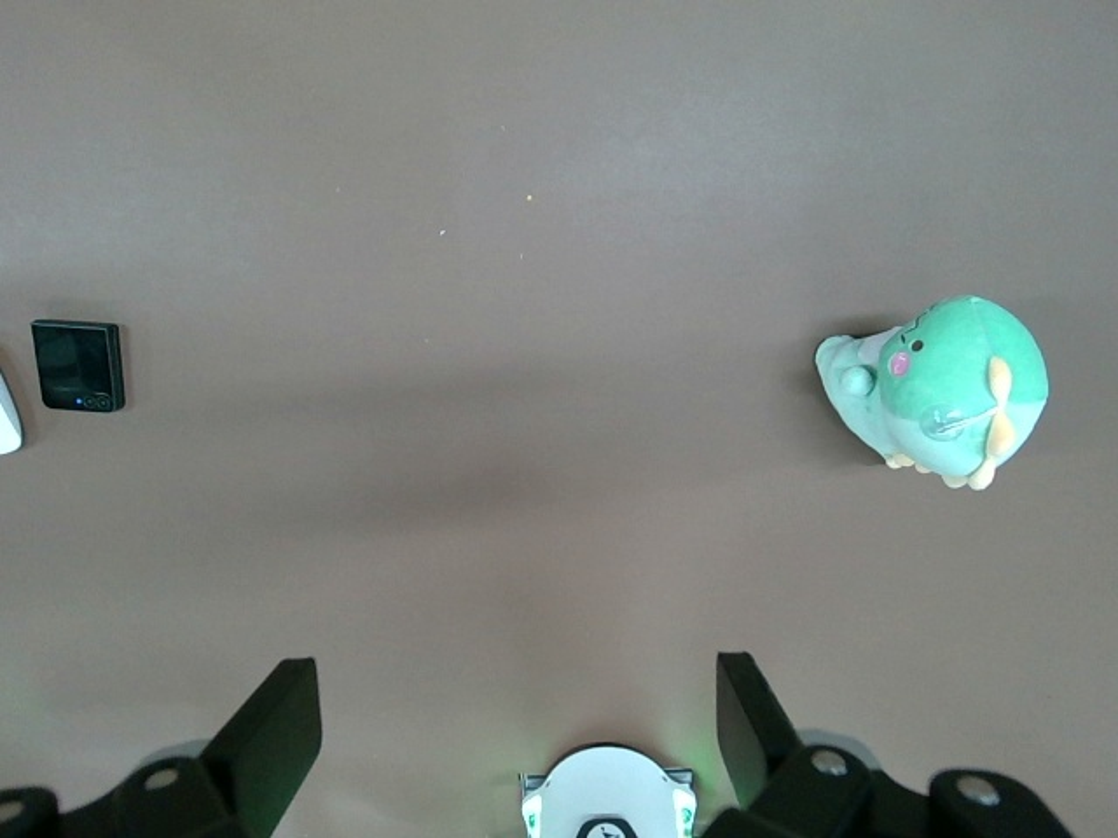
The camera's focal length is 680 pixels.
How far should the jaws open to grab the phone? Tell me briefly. The phone has a width of 7.9 centimeters.
